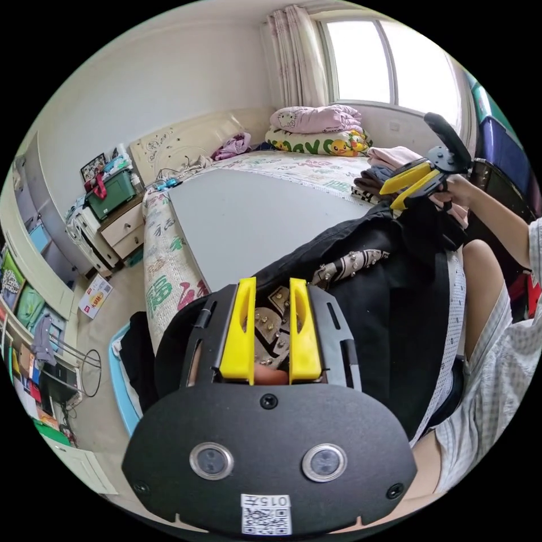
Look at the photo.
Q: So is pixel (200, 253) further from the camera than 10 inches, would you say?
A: Yes.
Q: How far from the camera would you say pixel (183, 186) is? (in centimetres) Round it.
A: Approx. 108 centimetres.
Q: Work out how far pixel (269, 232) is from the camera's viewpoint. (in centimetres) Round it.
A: Approx. 40 centimetres.
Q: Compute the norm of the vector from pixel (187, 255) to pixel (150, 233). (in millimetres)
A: Approx. 444 millimetres.
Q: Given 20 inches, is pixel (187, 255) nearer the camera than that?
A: Yes.
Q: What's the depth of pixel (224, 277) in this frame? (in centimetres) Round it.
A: Approx. 32 centimetres.
